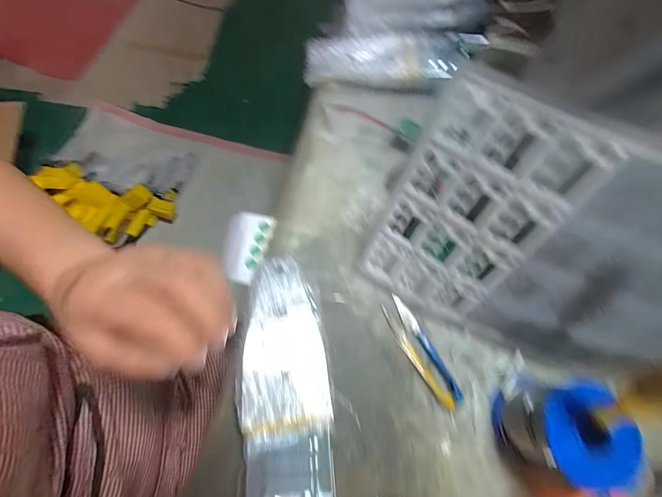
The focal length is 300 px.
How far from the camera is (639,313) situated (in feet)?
0.678

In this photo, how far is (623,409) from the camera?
0.177m

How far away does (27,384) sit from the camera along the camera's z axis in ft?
0.683

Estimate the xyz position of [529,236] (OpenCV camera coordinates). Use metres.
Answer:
(0.129, -0.008, 0.198)

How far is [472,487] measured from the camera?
239mm

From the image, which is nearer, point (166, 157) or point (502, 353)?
point (502, 353)

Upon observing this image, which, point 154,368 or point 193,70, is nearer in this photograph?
point 154,368

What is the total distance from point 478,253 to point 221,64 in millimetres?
1382

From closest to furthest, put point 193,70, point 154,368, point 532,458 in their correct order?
point 154,368 < point 532,458 < point 193,70

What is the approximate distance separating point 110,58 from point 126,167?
0.482 meters

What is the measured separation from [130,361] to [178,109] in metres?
1.445

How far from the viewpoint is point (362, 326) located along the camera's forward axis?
27.2cm

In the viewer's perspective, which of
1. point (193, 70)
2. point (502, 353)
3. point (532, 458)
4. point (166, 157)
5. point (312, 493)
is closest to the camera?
point (312, 493)

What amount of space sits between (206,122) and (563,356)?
145.6cm

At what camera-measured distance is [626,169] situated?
15.7cm

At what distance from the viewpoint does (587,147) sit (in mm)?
162

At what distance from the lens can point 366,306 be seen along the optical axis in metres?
0.278

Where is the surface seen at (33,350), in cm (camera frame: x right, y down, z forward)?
(-21.8, 7.5, 22.3)

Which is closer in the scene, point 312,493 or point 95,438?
point 312,493

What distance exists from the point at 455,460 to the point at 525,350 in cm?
11.1

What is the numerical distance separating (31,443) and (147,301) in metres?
0.151

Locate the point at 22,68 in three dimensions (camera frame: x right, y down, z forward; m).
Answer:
(-1.243, -0.724, 1.225)

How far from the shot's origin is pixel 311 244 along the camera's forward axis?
29.5 cm
